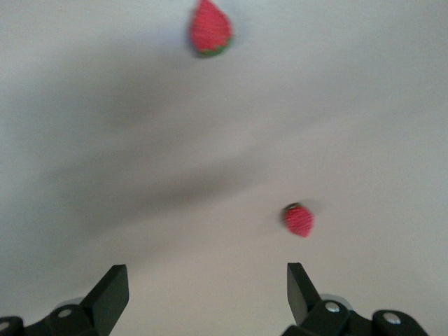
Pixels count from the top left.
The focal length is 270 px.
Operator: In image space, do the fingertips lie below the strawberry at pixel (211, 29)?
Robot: Yes.
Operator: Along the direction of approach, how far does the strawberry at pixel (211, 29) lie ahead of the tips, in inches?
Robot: Looks like 2.1 in.
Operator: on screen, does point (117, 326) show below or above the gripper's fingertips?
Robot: In the frame, point (117, 326) is below the gripper's fingertips.
